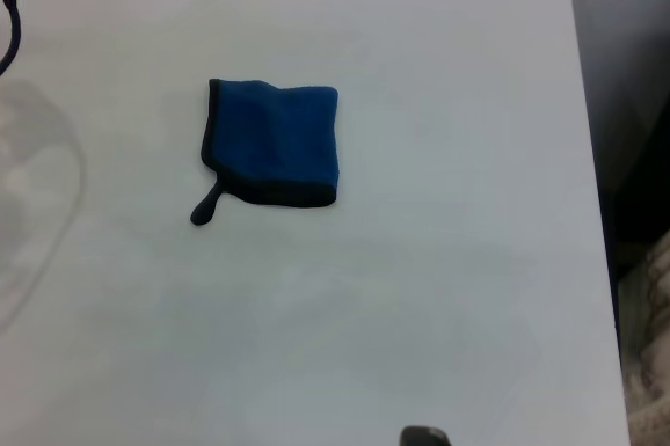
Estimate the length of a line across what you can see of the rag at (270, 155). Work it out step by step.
Real span: about 11.1 cm
Opposite edges: (201, 151), (336, 159)
Apparent span = sqrt((336 - 201)^2 + (159 - 151)^2) = 135 px
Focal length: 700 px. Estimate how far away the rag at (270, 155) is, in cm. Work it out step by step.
Depth = focal length * real span / apparent span = 700 * 11.1 / 135 = 57.6 cm
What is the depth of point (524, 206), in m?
0.564
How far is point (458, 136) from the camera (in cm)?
59.8
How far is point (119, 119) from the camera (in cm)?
60.7
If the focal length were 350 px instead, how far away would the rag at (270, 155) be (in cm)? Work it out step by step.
Depth = focal length * real span / apparent span = 350 * 11.1 / 135 = 28.8 cm
